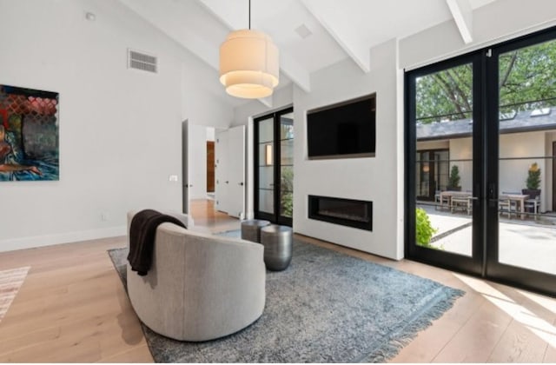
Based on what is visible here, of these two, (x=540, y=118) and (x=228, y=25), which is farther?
(x=228, y=25)

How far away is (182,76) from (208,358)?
5924 mm

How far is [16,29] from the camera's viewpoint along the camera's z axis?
4.11 m

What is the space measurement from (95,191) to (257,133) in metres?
3.63

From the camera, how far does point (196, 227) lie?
580 cm

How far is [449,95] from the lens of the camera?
3352 mm

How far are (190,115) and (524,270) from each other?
653 centimetres

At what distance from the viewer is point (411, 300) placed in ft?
8.34

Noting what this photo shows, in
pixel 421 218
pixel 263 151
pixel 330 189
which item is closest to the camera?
pixel 421 218

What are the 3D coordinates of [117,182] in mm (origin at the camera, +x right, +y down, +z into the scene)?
(-2890, -8, 4996)

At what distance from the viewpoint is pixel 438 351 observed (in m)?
1.84

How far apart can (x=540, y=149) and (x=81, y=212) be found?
20.7ft

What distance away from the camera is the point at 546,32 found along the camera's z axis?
8.71ft

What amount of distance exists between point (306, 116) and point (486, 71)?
2.70 meters

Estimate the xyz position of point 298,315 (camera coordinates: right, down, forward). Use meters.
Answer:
(0.17, 1.09, 2.26)

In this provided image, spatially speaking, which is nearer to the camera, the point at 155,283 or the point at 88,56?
the point at 155,283

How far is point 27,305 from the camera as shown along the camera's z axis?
97.4 inches

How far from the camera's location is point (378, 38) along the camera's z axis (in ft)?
12.4

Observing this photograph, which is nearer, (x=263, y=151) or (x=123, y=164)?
(x=123, y=164)

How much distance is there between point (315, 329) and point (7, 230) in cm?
479

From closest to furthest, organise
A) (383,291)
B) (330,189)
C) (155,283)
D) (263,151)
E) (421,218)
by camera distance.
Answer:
1. (155,283)
2. (383,291)
3. (421,218)
4. (330,189)
5. (263,151)

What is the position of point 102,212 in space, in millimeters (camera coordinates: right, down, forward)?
(-3085, 528, 4883)

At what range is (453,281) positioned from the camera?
9.94 ft
